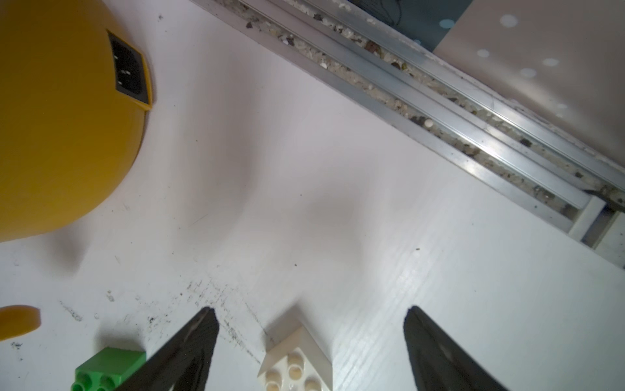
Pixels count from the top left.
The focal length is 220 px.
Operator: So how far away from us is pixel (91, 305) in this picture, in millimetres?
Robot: approx. 156 mm
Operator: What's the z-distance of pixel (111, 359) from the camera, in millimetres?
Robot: approx. 146 mm
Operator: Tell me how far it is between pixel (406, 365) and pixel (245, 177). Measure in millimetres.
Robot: approx. 149 mm
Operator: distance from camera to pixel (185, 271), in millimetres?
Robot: approx. 149 mm
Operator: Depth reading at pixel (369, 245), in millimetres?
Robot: approx. 136 mm
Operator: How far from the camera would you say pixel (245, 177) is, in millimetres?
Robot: approx. 143 mm
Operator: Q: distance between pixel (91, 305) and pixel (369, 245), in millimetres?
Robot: approx. 199 mm
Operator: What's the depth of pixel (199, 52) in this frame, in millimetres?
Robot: approx. 143 mm
